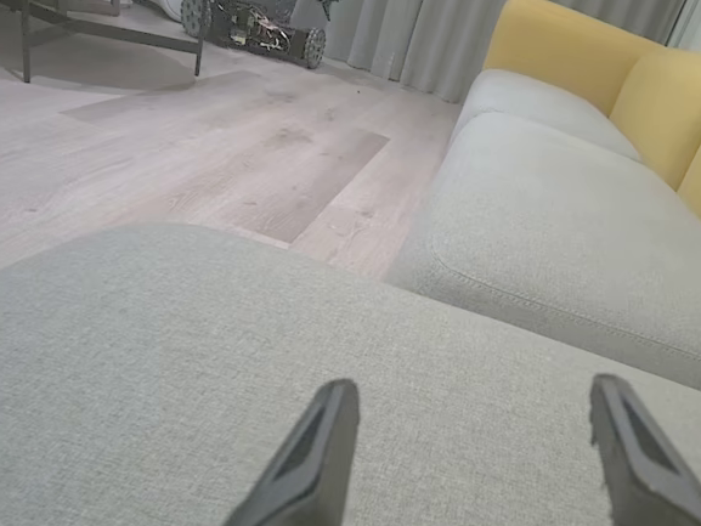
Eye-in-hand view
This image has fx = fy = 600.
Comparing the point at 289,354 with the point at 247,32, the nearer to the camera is the point at 289,354.
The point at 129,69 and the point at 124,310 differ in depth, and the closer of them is the point at 124,310.
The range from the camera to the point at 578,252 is 27.4 in.
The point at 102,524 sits 9.4 in from the camera.
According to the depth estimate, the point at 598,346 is 23.9 in from the camera.
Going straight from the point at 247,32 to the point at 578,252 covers 111.8 in.
